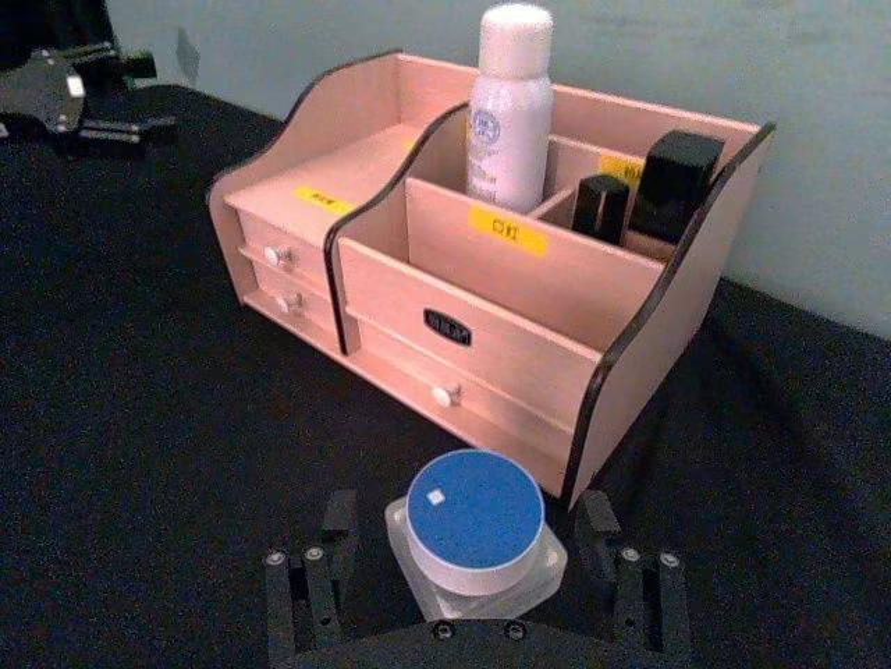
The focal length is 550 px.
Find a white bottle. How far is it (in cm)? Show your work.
Position in the image: (511, 98)
Opposite edges: (470, 102), (550, 111)
Apparent size = sqrt((550 - 470)**2 + (111 - 102)**2) = 81 px
Real size ~ 4.2 cm
Depth = focal length * real size / apparent size = 550 * 4.2 / 81 = 28.5 cm
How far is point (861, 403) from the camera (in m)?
0.32
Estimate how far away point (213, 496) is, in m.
0.28
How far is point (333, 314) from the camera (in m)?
0.35
